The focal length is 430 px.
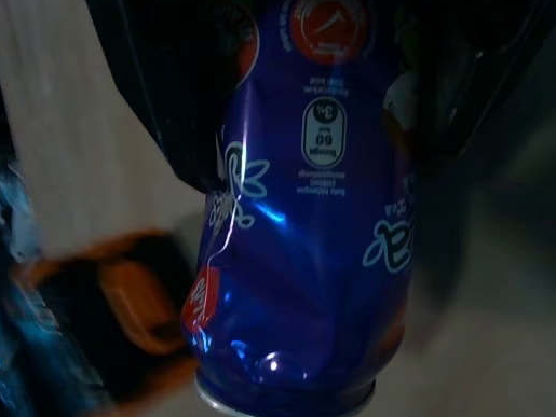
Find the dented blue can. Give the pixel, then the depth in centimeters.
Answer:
[306, 238], 7.3 centimeters

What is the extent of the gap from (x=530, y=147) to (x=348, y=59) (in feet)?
0.144

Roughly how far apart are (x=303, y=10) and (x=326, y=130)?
20 millimetres

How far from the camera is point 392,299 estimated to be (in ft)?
0.255

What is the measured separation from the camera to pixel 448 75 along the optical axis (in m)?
0.071

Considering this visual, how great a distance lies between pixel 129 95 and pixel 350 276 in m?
0.049

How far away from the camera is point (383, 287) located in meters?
0.076

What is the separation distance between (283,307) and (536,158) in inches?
2.35

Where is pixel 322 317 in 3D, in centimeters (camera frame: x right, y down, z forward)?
(0.7, 1.9, 7.2)

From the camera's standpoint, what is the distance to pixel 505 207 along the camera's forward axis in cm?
9.3

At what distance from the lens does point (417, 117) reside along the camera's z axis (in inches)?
3.16

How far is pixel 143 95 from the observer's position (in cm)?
7.2

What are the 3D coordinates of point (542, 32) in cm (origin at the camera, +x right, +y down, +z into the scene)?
(3.8, -2.5, 6.4)

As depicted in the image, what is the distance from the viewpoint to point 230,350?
76 mm

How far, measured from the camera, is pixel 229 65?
76 millimetres
